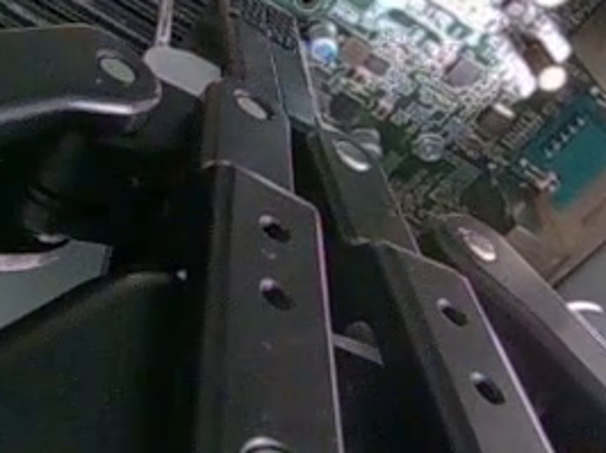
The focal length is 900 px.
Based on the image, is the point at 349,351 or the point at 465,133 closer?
the point at 349,351

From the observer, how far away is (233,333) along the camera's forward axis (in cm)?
7.8

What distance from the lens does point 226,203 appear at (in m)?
0.095

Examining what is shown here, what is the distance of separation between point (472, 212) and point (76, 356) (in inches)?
6.86

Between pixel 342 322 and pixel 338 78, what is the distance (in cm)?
12.5

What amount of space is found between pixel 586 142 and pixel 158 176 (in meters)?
0.148

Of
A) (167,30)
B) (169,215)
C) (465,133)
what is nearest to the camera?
(169,215)

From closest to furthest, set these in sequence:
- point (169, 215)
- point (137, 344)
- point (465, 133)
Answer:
point (137, 344)
point (169, 215)
point (465, 133)

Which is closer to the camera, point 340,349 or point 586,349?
point 340,349

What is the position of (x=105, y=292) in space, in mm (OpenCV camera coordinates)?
(-19, 6, 85)

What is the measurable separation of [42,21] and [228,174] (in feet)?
0.408

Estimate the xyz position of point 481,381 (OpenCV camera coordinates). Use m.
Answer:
(0.017, 0.014, 0.092)

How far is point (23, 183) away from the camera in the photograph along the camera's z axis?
10.5 cm

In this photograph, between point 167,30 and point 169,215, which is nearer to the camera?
point 169,215

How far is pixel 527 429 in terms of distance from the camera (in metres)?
0.088

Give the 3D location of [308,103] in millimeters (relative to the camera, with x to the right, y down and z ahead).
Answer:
(1, -19, 137)

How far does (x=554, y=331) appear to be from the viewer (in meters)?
0.117

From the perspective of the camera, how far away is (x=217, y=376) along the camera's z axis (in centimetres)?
7.3

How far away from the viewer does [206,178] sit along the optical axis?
10.0 cm

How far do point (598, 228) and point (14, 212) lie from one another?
6.16 inches

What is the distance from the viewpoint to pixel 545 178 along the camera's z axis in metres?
0.240

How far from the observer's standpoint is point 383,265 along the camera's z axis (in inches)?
4.09

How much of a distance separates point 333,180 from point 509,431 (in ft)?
0.147
